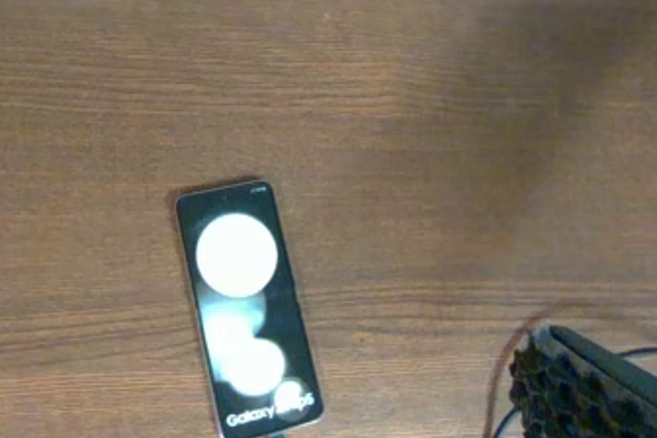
How far does the phone near (261,364) extend at its longest?
Best guess, 16.6cm.
width of the phone near (261,364)?
About 7.0cm across.
At what distance from the camera does the phone near (261,364) appear?
The camera is 42.5cm from the phone near (261,364).
